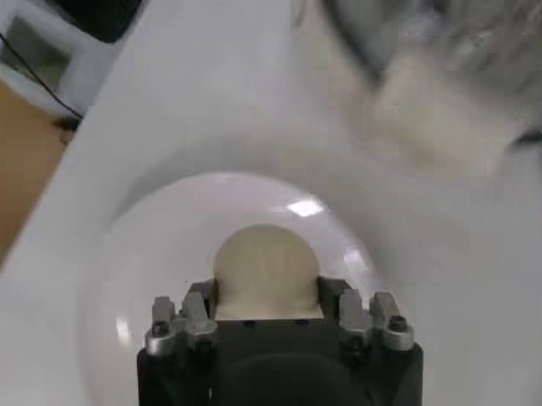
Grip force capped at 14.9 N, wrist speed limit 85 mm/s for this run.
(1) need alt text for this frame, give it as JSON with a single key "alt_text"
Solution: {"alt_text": "Wrist camera view of a black gripper at a pale rounded object over a shiny white dish, with a blurry shape at upper right"}
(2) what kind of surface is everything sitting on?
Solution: a plain white tabletop
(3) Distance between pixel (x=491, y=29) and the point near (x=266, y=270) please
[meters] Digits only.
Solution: 0.237
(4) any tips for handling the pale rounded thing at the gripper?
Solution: Close the jaws slowly and grip lightly in case it's soft.
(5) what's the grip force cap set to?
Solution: 14.9 N
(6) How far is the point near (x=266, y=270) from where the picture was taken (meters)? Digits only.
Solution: 0.223
